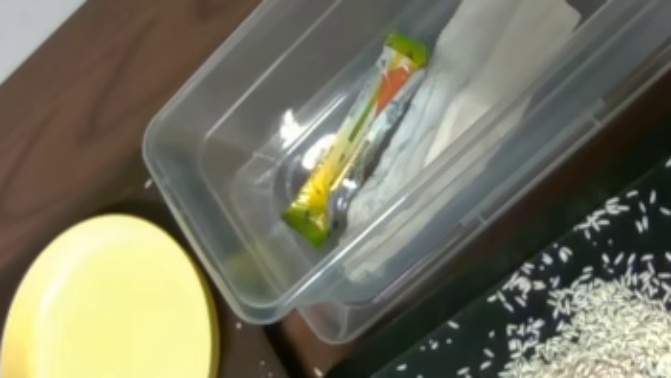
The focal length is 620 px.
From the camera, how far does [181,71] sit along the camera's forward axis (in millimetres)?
487

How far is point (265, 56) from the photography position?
0.348 m

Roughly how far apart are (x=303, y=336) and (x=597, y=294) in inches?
7.10

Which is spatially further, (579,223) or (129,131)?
(129,131)

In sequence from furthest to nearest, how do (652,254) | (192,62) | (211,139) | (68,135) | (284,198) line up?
1. (68,135)
2. (192,62)
3. (284,198)
4. (211,139)
5. (652,254)

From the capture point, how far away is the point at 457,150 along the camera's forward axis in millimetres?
277

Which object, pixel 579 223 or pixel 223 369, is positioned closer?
pixel 579 223

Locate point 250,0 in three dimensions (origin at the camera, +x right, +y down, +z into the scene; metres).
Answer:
(-0.059, -0.135, 0.470)

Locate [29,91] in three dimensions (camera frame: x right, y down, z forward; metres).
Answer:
(-0.249, -0.080, 0.564)

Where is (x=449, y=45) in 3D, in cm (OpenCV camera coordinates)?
(6.6, -8.3, 35.8)

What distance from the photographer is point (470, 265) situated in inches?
13.57

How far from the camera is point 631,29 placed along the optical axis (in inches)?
10.90

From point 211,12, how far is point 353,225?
216 mm

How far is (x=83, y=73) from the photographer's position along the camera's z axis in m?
0.537

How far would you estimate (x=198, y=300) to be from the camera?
1.372ft

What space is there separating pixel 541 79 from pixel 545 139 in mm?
69

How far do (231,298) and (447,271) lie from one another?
124 millimetres

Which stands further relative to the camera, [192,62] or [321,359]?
[192,62]

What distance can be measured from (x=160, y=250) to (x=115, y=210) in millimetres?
67

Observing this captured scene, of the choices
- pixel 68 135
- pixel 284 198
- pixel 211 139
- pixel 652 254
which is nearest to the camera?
pixel 652 254

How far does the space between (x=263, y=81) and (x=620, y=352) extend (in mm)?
241

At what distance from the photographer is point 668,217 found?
0.301m

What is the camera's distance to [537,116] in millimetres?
294
